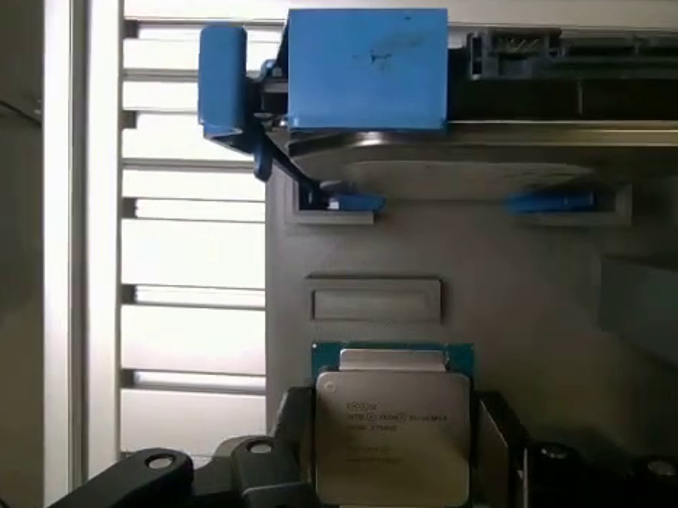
<question>Nearer to camera: the grey fixture tray near x=375, y=254, or point x=326, y=83?</question>
<answer>point x=326, y=83</answer>
<question>Given the cpu near x=394, y=436 and point x=233, y=175, return the one farther from the camera.</question>
<answer>point x=233, y=175</answer>
<question>camera to point x=180, y=322 distance pls
A rough figure will do.</question>
<answer>approximately 10 in</answer>
<question>The grey fixture tray near x=375, y=254 from the cpu near x=394, y=436, distance? A rough figure will do.</question>
<answer>approximately 4 in</answer>
